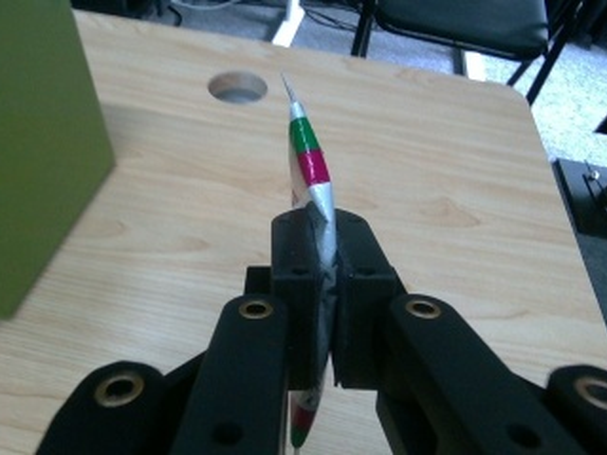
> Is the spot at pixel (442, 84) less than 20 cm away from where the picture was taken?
no
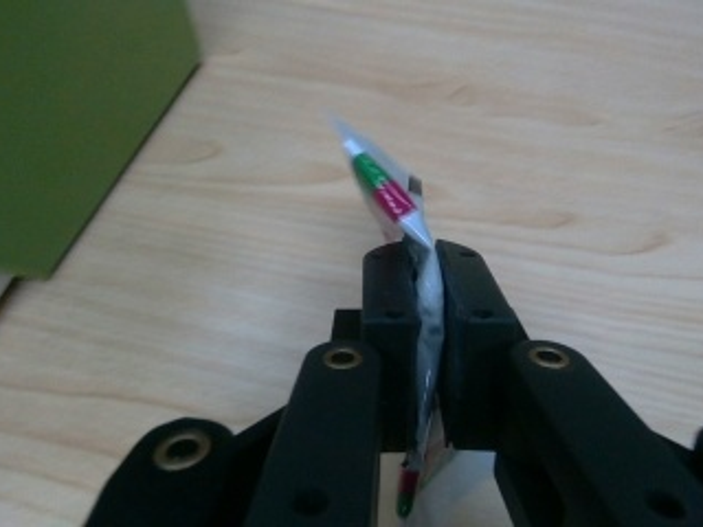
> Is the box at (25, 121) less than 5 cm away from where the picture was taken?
no
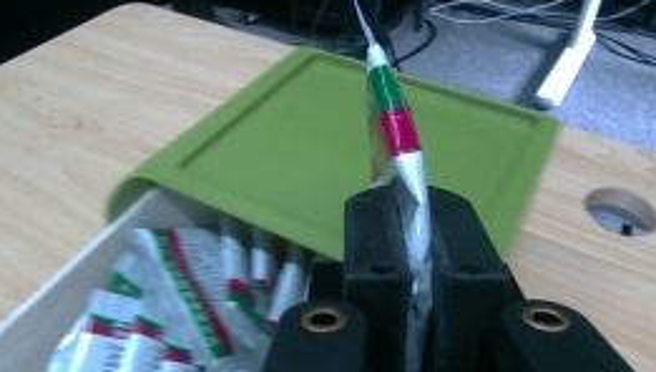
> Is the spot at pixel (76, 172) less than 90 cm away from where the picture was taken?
yes
